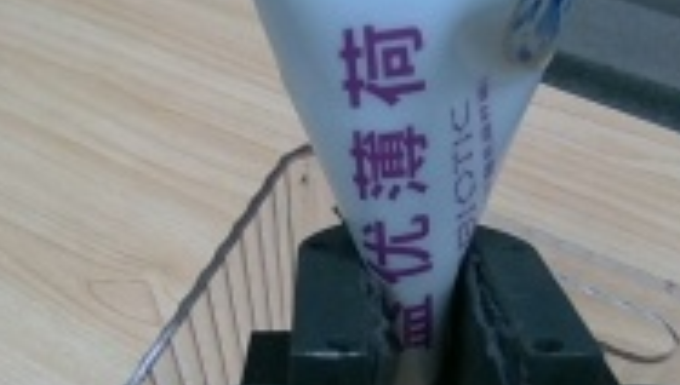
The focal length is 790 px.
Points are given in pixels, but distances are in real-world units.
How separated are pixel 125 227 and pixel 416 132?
230mm

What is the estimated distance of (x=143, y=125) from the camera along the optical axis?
1.082ft

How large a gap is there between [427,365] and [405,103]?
35 millimetres

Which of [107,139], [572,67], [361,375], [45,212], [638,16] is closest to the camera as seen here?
[361,375]

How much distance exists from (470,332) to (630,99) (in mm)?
1300

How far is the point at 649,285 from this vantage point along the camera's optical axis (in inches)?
5.66

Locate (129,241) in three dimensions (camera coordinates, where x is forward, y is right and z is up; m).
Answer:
(0.288, -0.077, -0.018)

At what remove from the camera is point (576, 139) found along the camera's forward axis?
336 mm

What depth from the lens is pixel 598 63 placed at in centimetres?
135.1

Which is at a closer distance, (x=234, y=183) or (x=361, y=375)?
(x=361, y=375)

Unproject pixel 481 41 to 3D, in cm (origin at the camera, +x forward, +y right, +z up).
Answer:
(7.6, 1.4, 1.4)

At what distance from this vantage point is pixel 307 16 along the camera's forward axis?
75 millimetres

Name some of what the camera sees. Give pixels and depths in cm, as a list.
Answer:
- white toothpaste tube (420,59): 7.6 cm

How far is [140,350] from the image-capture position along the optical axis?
25.7 cm

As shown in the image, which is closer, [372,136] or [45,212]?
[372,136]

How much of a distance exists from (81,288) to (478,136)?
8.68 inches

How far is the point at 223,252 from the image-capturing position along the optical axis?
144 millimetres

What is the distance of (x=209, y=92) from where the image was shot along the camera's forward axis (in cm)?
34.5
